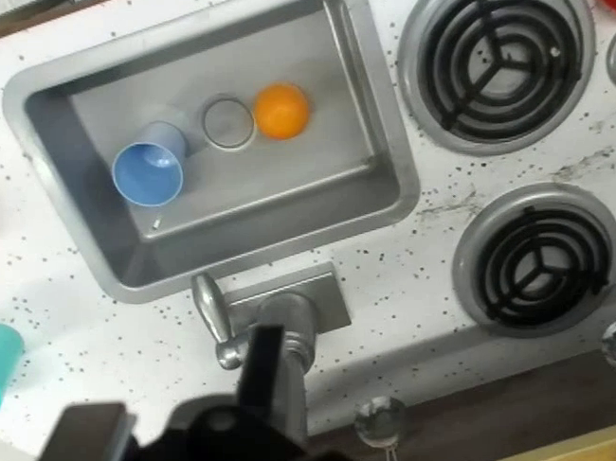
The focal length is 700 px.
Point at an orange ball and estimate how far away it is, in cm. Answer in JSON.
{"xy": [282, 107], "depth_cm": 50.1}
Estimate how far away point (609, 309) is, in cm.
56.3
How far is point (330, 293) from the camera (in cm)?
53.0
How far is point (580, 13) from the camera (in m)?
0.446
